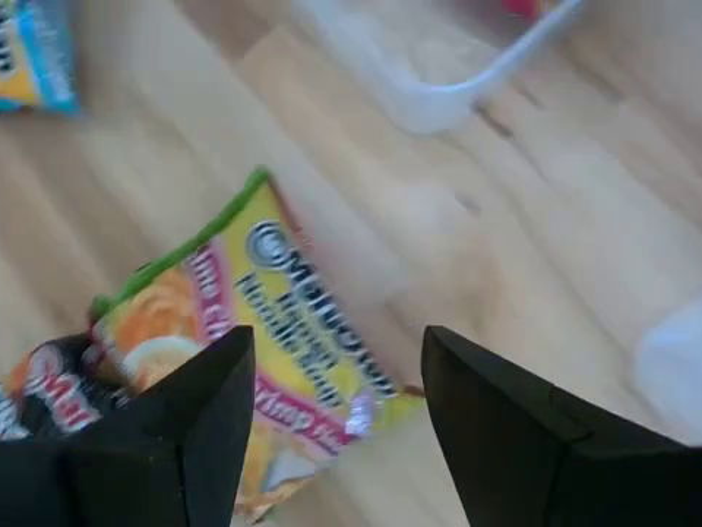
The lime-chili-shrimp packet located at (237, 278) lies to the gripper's left.
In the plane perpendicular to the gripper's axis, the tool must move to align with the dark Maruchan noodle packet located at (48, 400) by 5 inches left and 3 inches down.
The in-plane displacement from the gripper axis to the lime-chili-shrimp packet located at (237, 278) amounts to 1 inch left and 1 inch down.
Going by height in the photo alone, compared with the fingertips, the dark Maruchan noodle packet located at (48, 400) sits lower.
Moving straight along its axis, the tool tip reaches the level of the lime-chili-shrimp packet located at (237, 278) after 4 inches.
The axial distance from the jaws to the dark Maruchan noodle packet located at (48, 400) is 3 inches.
